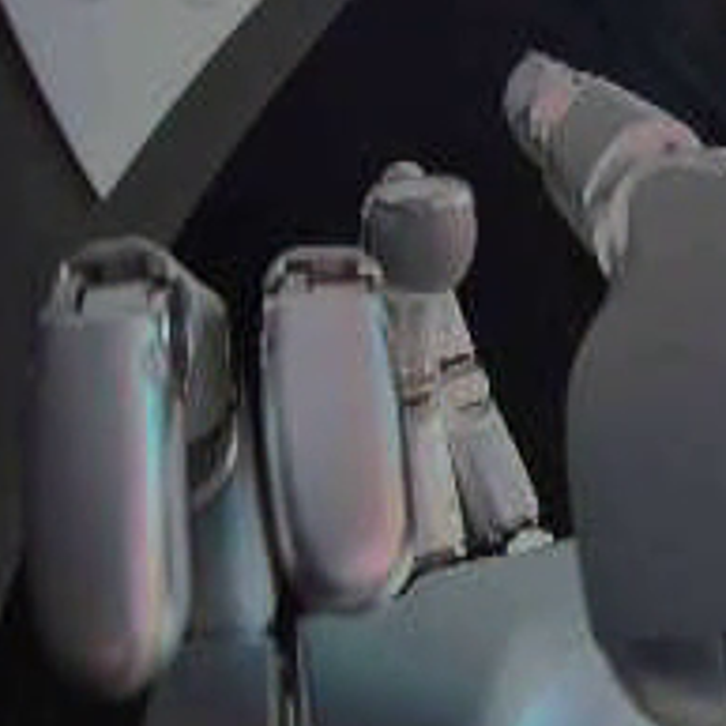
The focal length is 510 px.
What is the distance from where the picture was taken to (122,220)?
244 millimetres

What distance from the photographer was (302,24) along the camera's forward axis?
31.2cm

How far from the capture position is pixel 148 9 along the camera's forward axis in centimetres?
16.5

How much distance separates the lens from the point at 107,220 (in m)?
0.231

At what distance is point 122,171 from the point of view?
0.209 metres

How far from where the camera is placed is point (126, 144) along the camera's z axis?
0.662 feet

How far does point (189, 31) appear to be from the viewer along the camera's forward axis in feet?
0.648
